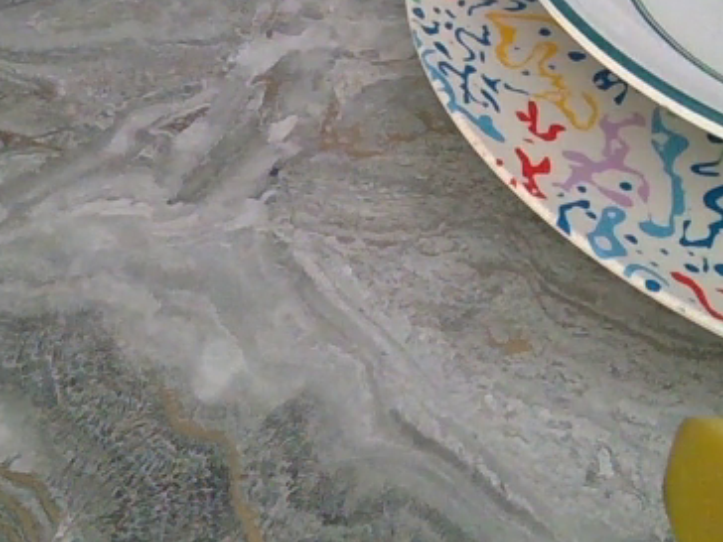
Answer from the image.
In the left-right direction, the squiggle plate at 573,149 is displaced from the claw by 3 inches to the right.
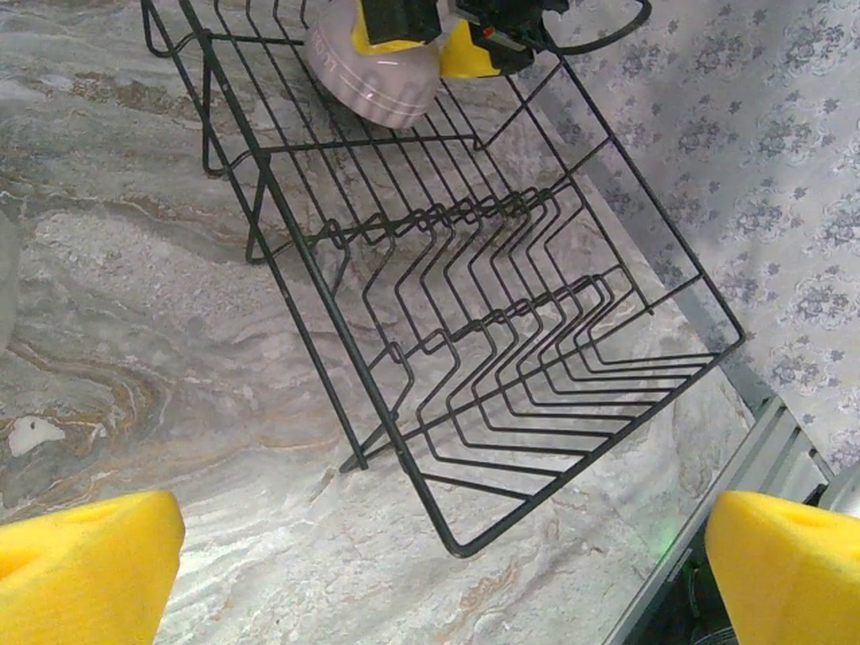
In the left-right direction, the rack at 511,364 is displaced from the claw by 2 inches to the right.
